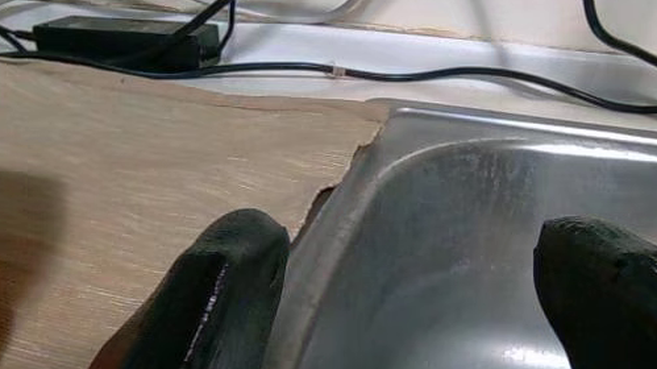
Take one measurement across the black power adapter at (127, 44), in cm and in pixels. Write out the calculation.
Actual size ~ 14.4 cm
Endpoints: (34, 39), (216, 49)
Apparent size = sqrt((216 - 34)**2 + (49 - 39)**2) = 182 px
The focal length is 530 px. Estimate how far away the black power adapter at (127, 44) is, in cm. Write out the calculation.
Depth = focal length * actual size / apparent size = 530 * 14.4 / 182 = 41.9 cm
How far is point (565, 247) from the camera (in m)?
0.093
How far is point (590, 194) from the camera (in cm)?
33.5
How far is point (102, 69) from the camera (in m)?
0.392
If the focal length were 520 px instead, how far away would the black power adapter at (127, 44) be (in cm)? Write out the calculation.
Depth = focal length * actual size / apparent size = 520 * 14.4 / 182 = 41.1 cm
